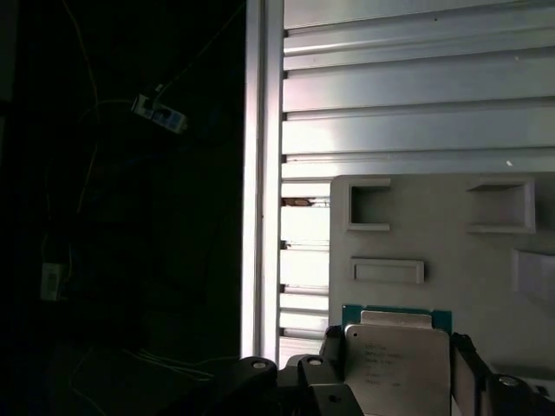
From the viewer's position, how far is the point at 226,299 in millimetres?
1161

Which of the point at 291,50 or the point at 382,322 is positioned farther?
the point at 291,50

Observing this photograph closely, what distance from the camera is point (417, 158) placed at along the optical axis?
0.287 meters

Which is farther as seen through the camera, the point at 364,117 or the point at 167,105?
the point at 167,105

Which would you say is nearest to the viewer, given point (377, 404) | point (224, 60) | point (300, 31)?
point (377, 404)

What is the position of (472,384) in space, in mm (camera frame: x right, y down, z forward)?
(68, 59, 117)

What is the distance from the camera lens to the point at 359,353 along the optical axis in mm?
146

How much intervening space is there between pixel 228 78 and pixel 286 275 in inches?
40.85

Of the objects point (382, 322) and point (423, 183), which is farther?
point (423, 183)

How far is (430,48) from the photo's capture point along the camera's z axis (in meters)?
0.288

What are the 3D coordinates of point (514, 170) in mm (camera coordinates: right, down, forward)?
(188, -35, 268)

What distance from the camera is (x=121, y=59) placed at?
1300mm

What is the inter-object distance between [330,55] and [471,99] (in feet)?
0.409

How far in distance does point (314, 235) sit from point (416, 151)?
11.2 cm

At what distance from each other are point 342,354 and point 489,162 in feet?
0.706

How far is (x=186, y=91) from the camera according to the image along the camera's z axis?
122.8 centimetres

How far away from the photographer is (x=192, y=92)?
4.010 feet

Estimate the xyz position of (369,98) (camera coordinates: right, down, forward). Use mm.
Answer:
(82, -102, 299)

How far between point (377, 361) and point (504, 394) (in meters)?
0.052

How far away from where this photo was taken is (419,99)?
0.288 m

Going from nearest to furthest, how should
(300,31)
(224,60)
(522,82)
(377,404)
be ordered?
1. (377,404)
2. (522,82)
3. (300,31)
4. (224,60)

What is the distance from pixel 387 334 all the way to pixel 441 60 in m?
0.246

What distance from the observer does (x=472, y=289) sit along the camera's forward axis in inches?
10.56
